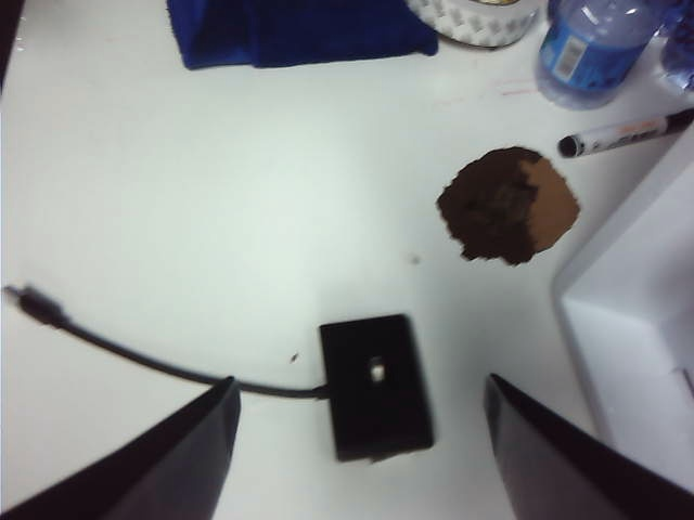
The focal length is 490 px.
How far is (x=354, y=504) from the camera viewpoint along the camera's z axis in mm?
253

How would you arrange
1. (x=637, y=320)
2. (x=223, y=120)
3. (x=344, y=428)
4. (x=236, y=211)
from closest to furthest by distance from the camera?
(x=344, y=428) < (x=637, y=320) < (x=236, y=211) < (x=223, y=120)

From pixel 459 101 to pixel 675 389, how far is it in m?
0.243

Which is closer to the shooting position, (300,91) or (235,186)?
(235,186)

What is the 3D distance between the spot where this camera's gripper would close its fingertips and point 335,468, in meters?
0.179

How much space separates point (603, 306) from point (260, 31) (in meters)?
0.316

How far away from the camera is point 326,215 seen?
331mm

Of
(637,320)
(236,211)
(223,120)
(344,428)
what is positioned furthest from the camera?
(223,120)

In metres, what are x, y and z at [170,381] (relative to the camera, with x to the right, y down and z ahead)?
(-0.102, 0.069, 0.277)

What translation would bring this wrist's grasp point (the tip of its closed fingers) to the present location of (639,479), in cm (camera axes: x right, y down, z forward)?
(4.6, -0.9, -3.2)

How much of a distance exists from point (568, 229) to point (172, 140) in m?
0.285

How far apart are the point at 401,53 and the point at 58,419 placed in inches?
13.72

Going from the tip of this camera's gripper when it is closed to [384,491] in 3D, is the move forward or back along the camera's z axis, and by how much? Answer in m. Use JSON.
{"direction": "forward", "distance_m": 0.160}

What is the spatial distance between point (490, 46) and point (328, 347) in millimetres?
288

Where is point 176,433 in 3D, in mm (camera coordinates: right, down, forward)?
(-29, 28, 80)

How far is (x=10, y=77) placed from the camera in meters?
0.385

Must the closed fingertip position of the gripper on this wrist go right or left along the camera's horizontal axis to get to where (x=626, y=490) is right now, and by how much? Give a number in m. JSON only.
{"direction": "right", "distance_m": 0.043}

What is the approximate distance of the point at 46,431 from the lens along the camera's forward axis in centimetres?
26.2

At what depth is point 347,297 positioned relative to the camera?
30.4 cm

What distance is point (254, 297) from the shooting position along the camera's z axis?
0.991 ft

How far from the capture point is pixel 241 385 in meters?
0.276

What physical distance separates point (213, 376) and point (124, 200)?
5.55 inches

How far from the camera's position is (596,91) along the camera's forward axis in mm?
365

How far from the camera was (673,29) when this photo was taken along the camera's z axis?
380mm

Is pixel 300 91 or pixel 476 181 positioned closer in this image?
pixel 476 181

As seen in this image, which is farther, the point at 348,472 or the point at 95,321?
the point at 95,321

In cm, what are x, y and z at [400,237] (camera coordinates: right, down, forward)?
(3.1, -1.4, 32.5)
